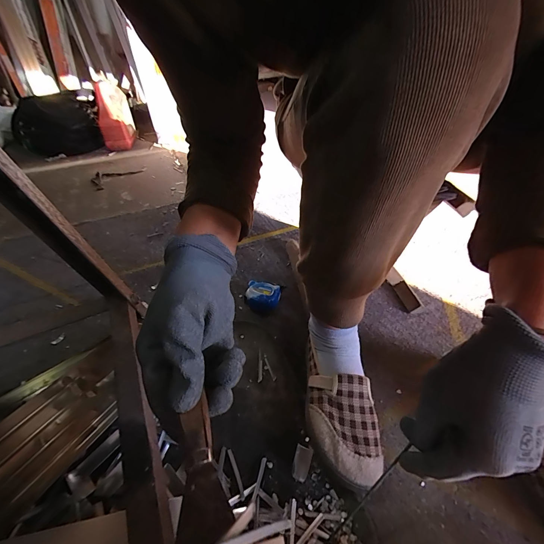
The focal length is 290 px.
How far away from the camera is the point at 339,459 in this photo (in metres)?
0.36

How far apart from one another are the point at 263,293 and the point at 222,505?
44.8cm

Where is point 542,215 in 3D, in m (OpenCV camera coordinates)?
(0.217, -0.045, 0.234)

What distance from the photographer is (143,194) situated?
3.282ft

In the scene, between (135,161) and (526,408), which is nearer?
(526,408)

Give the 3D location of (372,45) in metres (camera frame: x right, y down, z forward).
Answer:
(0.053, -0.119, 0.154)

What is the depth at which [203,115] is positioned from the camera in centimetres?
31.2

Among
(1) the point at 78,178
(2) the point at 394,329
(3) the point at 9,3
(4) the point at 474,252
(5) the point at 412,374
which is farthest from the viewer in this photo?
(3) the point at 9,3

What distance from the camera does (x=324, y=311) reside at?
13.73 inches

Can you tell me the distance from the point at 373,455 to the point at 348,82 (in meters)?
0.40

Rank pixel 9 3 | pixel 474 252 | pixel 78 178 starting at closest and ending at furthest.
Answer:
pixel 474 252 < pixel 78 178 < pixel 9 3

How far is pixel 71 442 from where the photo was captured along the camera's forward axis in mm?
371

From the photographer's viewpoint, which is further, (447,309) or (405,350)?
(447,309)

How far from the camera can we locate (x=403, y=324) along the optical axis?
0.59 metres

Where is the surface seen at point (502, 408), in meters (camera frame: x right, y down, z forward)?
(0.156, 0.092, 0.198)

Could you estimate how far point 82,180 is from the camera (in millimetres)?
1117

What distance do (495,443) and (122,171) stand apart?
1322mm

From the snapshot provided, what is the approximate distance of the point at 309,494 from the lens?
0.38m

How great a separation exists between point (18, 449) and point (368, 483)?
0.41m

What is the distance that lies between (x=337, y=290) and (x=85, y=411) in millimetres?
374

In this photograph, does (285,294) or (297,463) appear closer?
(297,463)

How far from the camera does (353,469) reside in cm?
35.1

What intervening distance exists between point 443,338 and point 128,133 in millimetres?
1452
